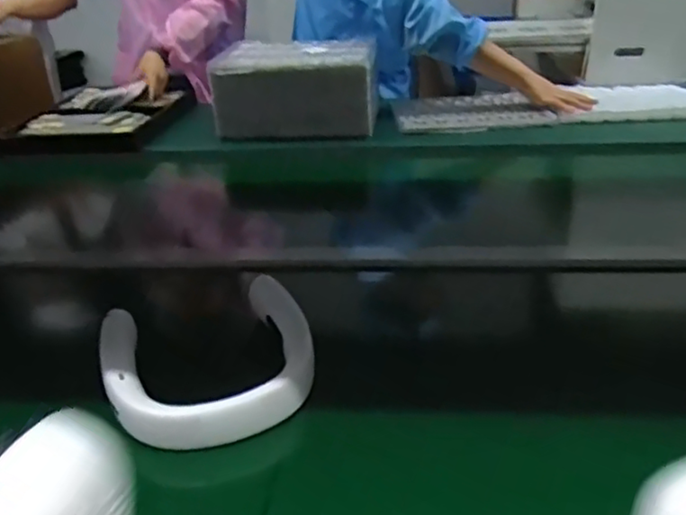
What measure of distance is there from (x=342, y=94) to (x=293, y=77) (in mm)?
105

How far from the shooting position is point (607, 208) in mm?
1668

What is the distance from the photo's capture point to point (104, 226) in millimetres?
2126

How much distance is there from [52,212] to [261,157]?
2.971 feet

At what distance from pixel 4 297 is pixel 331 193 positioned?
2.262 ft

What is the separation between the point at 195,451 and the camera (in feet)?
1.83

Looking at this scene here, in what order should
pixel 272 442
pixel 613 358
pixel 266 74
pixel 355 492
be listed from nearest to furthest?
pixel 355 492, pixel 272 442, pixel 266 74, pixel 613 358

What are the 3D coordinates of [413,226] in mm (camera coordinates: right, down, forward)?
(172, -75, 1563)

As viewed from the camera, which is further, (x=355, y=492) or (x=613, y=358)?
(x=613, y=358)

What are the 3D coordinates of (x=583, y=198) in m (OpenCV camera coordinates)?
(0.619, -0.152, 1.655)

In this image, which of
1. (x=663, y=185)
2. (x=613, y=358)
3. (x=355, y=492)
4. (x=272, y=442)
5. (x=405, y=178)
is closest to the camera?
(x=355, y=492)

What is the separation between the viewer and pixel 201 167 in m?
1.70

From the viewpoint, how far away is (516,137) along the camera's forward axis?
4.354 feet

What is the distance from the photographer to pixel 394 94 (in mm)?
1627

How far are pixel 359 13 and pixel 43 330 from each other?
1.00 meters

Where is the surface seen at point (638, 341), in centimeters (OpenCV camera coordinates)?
(94.0, 26.8, 204.6)

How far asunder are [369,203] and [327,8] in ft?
1.63

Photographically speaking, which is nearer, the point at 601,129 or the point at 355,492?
the point at 355,492

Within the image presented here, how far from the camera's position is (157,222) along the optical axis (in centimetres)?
177.7

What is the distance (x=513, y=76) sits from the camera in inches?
54.52

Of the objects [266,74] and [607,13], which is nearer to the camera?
[266,74]

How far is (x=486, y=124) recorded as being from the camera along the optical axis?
1.31m

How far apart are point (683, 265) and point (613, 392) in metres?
1.19
